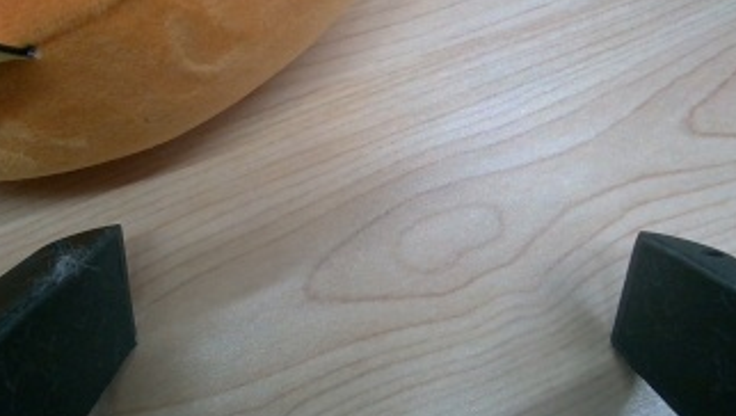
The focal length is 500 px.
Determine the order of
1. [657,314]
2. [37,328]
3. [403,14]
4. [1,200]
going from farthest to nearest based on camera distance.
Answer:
[403,14], [1,200], [657,314], [37,328]

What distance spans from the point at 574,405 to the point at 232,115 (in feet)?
0.31

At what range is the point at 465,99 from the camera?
124 mm

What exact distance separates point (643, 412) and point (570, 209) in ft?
0.14

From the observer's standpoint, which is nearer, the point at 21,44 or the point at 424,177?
the point at 21,44

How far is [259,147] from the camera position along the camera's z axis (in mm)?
113

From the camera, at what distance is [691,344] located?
0.07 metres

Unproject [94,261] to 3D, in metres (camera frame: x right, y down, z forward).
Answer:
(-0.041, 0.008, 0.071)

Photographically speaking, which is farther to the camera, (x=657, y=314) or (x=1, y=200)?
(x=1, y=200)

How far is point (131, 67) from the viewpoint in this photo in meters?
0.07

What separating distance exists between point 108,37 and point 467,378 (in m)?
0.08

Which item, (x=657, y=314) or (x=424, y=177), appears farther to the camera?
(x=424, y=177)

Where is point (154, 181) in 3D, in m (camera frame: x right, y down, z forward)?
(-0.048, -0.006, 0.107)

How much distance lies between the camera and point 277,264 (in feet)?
0.33

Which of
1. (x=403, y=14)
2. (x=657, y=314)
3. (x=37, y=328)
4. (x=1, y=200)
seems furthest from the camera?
(x=403, y=14)

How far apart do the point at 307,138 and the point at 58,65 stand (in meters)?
0.06

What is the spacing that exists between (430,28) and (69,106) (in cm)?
9.4

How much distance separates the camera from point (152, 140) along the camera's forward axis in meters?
0.09

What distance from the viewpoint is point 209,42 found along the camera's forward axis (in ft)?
0.25

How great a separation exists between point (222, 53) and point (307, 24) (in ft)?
0.06

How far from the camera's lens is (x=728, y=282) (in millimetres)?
69

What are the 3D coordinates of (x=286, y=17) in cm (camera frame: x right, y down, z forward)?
(-1.4, -3.2, 8.5)

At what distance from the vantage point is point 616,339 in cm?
9.7
